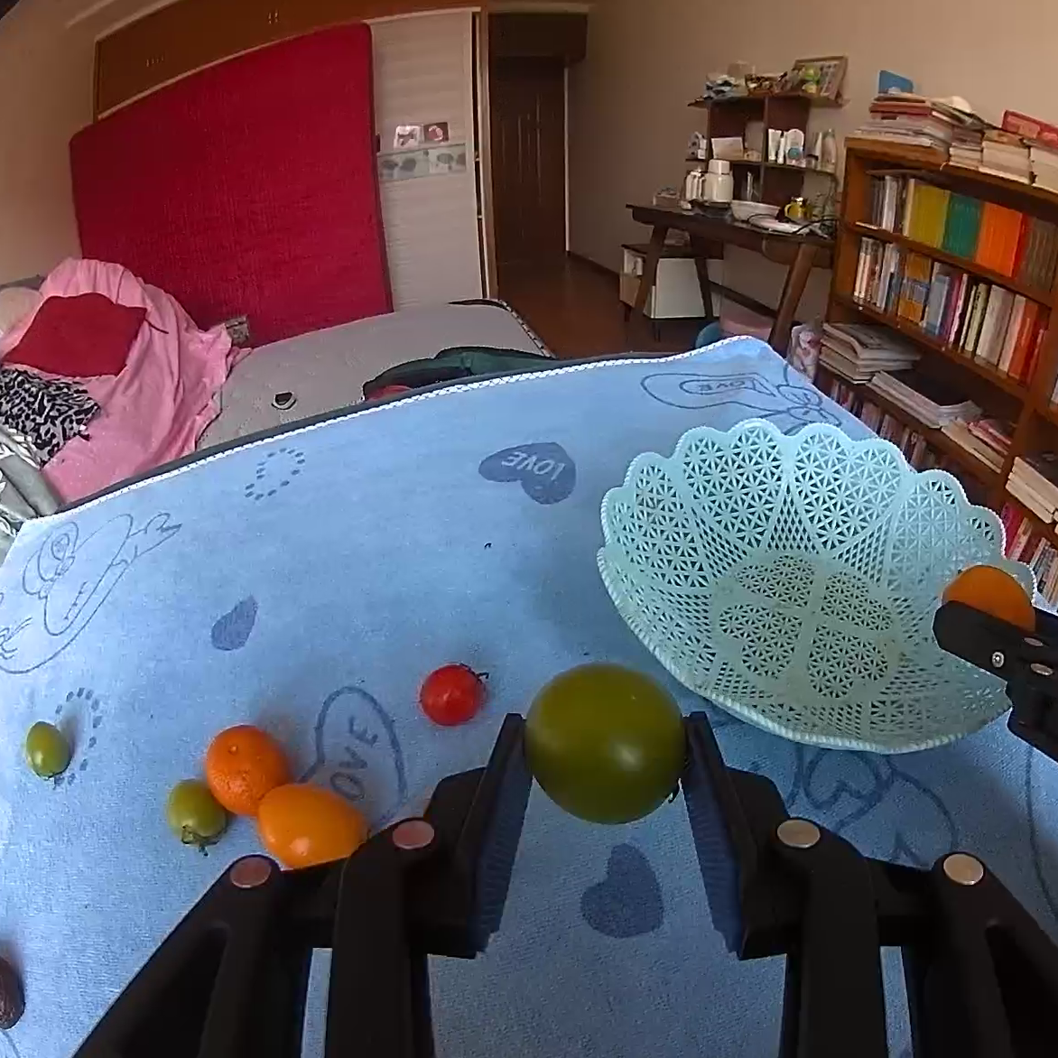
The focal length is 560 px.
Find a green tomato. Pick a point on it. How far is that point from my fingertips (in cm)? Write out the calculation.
Where the fingertips would meet: at (604, 732), depth ≈ 13.1 cm
Green tomato: at (603, 730), depth ≈ 10.4 cm
Ahead = object depth - fingertip depth = 10.4 - 13.1 = -2.7 cm
Right of the fingertips ≈ 0.0 cm
Down from the fingertips ≈ -0.7 cm
Total distance = √(ahead² + right² + down²) = √((-2.7)² + 0.0² + (-0.7)²) = 2.8 cm
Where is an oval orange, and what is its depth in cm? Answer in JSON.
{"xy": [307, 824], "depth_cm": 16.8}
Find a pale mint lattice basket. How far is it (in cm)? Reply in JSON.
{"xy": [784, 571], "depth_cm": 29.6}
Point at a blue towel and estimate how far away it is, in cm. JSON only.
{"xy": [287, 583], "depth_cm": 28.9}
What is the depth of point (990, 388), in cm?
126.6
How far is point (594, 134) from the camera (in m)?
3.419
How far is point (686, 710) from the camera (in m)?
0.243
